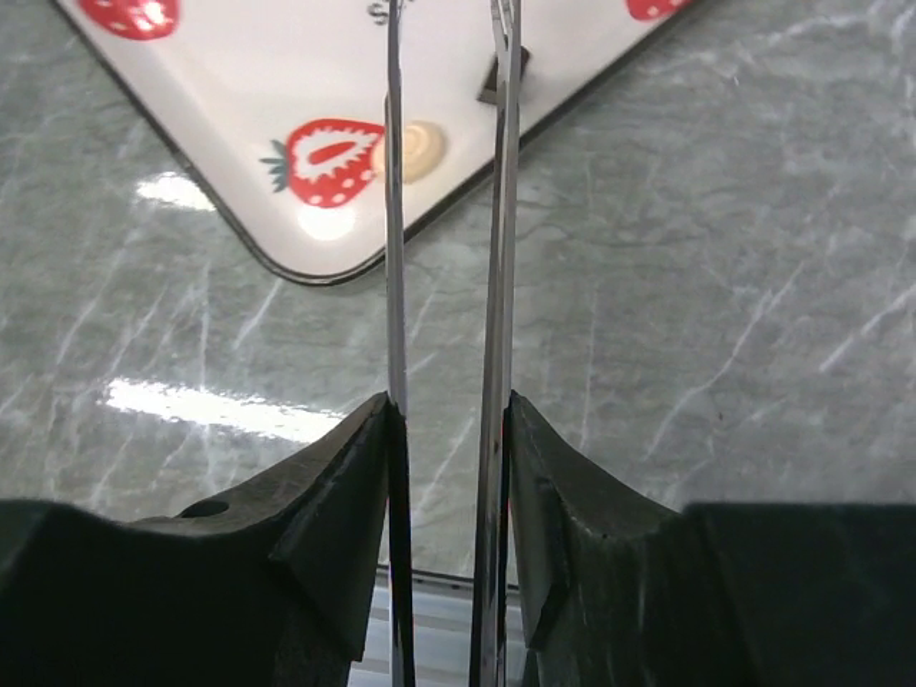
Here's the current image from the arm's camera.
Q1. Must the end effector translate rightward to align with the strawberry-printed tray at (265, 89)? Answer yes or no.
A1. No

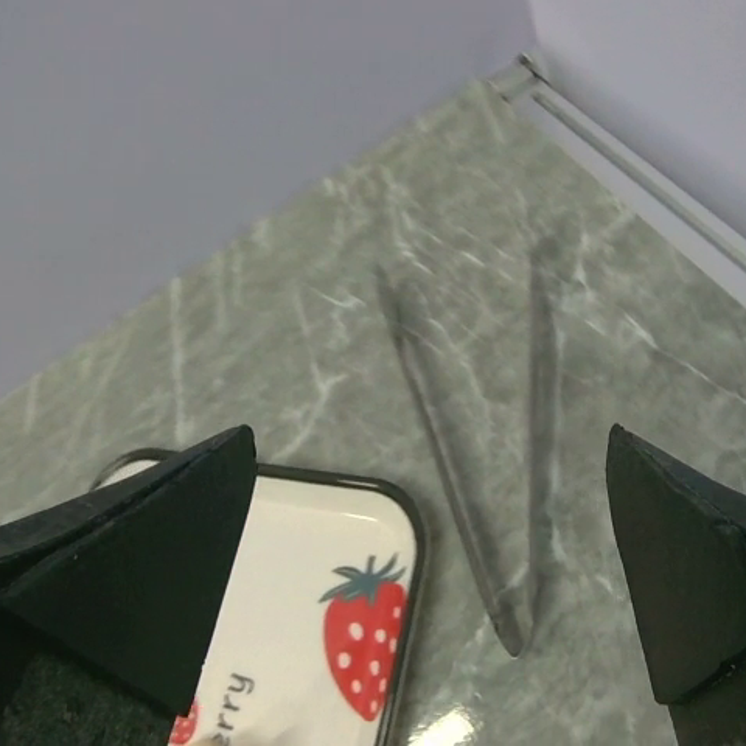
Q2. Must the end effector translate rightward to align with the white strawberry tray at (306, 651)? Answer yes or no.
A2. No

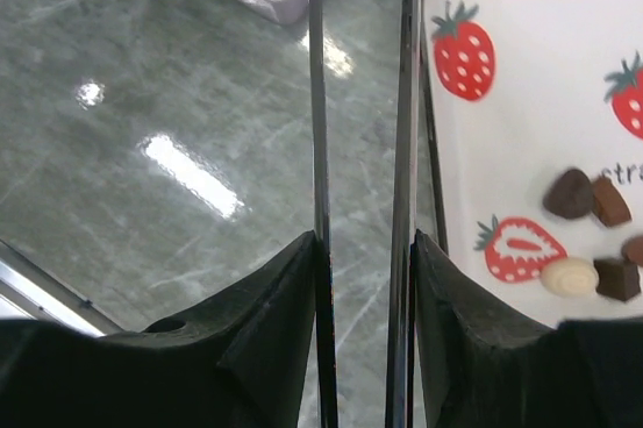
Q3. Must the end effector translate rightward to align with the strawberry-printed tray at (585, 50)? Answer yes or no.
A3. Yes

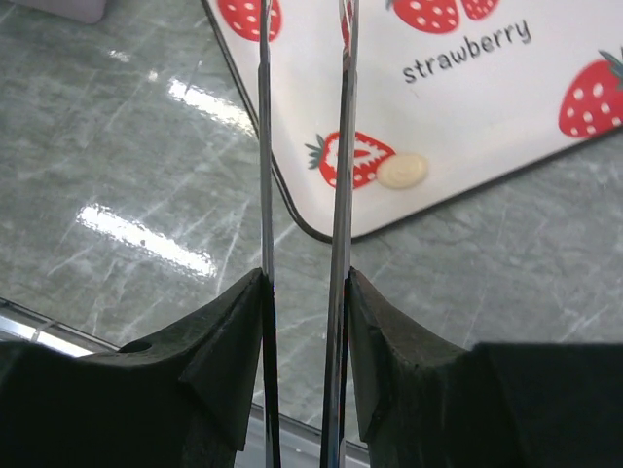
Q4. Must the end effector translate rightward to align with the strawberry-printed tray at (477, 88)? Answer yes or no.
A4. Yes

